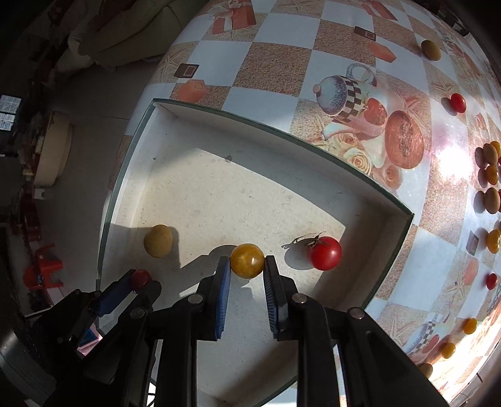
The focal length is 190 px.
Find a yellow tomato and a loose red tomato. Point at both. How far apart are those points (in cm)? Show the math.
Yellow tomato: at (247, 260), depth ≈ 11.2 cm
Loose red tomato: at (325, 253), depth ≈ 11.0 cm
Offset in the image plane ≈ 4.8 cm
Depth offset = 11.2 - 11.0 = 0.2 cm
Distance = √(offset in the image plane² + depth offset²) = √(4.8² + 0.2²) = 4.8 cm
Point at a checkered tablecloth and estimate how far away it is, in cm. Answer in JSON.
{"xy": [276, 63], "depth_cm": 13.6}
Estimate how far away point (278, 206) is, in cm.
13.7
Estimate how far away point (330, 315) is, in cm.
6.7
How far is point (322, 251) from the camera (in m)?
0.111
